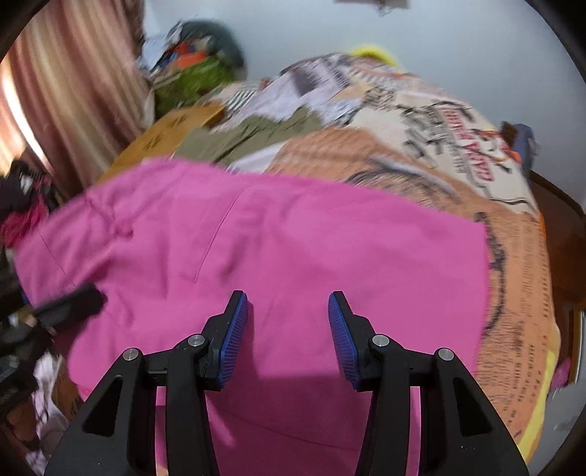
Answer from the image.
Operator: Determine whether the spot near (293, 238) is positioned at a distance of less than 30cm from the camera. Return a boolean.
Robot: True
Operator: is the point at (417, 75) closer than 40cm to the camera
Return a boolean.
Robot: False
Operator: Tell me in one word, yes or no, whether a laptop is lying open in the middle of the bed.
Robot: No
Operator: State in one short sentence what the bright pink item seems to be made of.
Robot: It seems to be made of soft fabric.
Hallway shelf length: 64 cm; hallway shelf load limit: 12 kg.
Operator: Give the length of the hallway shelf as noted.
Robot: 64 cm
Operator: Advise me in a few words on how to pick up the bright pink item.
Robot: Pinch a fold and lift gently
